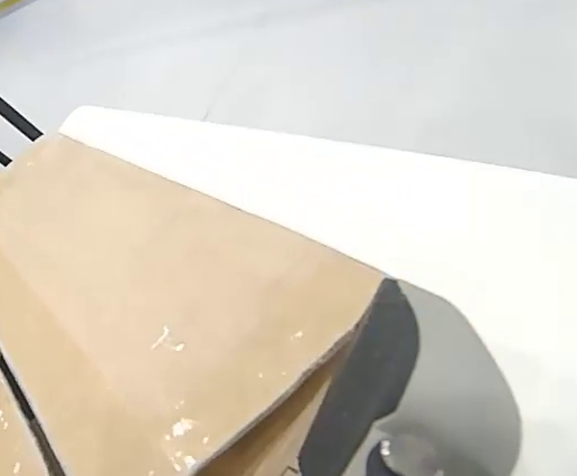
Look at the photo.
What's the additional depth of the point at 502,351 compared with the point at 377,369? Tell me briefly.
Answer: 8.7 inches.
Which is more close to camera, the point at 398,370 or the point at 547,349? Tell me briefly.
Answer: That would be the point at 398,370.
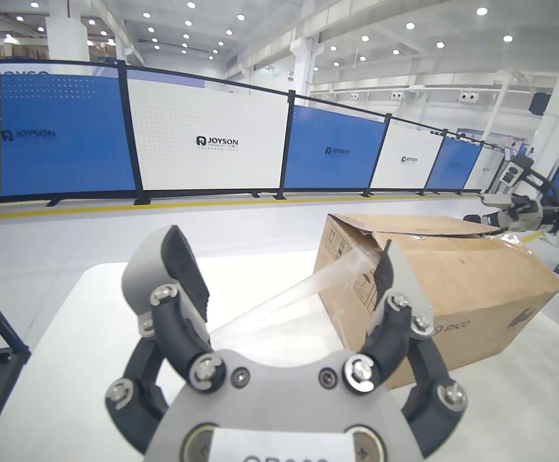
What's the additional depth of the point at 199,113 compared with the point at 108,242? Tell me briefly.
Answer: 17.9 inches.
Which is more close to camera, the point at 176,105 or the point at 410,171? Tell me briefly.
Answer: That would be the point at 176,105.
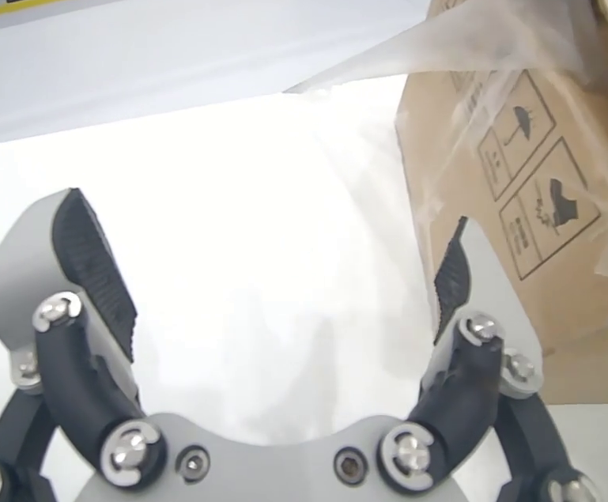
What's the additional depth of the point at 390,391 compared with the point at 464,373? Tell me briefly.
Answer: 6.1 inches.
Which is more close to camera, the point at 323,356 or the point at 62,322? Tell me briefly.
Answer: That would be the point at 62,322.
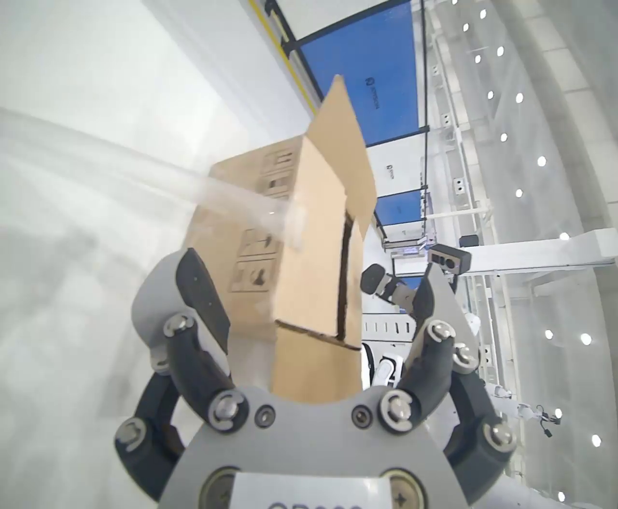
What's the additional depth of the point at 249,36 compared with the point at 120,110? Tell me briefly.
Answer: 48.3 inches.
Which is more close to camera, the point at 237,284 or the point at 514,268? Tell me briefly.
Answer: That would be the point at 237,284.
